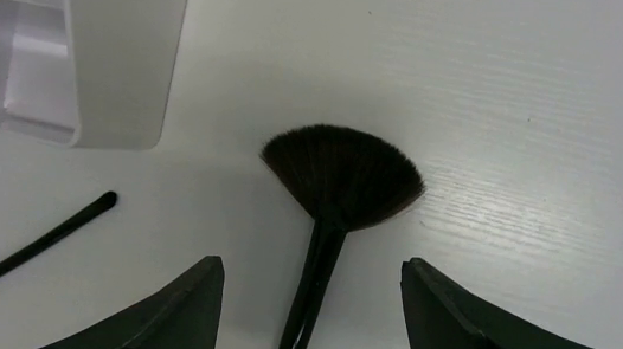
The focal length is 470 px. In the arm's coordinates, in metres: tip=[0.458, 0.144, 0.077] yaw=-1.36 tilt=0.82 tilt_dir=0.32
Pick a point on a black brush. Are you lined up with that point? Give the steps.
Black brush: pixel (352, 180)
Going straight down, the gripper lands at: (332, 233)
Offset right in the picture ≈ 0.010 m
Offset up in the picture ≈ 0.027 m
Picture right, in the arm's axes = (cos(yaw), sin(yaw)) = (cos(-1.36), sin(-1.36)) = (0.209, -0.978)
Picture up, in the arm's axes = (-sin(yaw), cos(yaw)) = (0.978, 0.209)
Move = offset right × picture right + offset up × picture up = 0.010 × (0.209, -0.978) + 0.027 × (0.978, 0.209) = (0.028, -0.004) m
New position = tip + move = (0.458, 0.144) + (0.028, -0.004) = (0.486, 0.140) m
Distance to move = √(0.028² + (-0.004)²) = 0.028 m
Lined up (within 0.02 m)? 0.028 ≥ 0.02, so no
